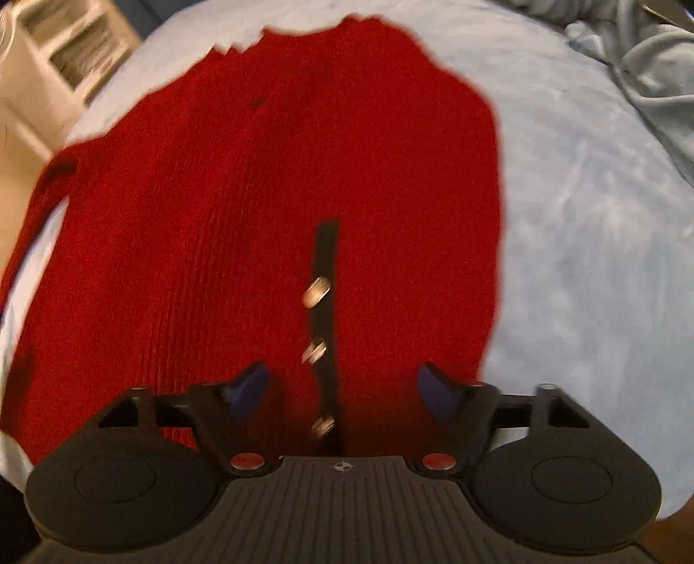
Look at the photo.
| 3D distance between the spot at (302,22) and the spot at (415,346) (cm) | 50.7 |
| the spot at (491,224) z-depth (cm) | 16.7 |
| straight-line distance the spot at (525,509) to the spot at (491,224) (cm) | 15.6 |
